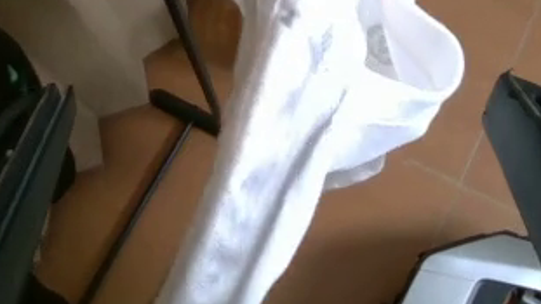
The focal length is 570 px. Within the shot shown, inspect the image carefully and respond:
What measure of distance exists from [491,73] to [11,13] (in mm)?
1043

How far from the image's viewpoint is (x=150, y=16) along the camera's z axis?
1.285 m

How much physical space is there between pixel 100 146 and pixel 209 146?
26.3 centimetres

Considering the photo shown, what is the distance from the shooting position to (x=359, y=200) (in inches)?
51.15

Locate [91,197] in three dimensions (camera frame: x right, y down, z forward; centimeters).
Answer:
(-43.0, 10.6, 133.5)

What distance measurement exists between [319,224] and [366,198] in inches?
4.76

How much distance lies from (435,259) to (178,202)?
58.6 cm

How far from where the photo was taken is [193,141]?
1353 millimetres

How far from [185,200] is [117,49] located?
376 millimetres

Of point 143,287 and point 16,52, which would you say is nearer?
point 16,52

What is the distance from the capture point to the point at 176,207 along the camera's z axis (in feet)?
4.308

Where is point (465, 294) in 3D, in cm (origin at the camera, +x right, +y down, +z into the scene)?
(33.2, 24.5, 101.5)

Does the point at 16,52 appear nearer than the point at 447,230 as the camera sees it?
Yes

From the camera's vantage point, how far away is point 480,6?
4.611 feet

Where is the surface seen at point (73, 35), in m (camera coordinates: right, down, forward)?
(-0.372, -0.220, 1.039)

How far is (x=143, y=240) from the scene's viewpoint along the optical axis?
1.297 m

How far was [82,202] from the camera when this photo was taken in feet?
4.365

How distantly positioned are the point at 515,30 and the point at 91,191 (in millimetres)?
1083

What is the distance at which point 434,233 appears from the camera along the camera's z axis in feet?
4.143

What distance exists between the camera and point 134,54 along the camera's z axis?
1.322 metres
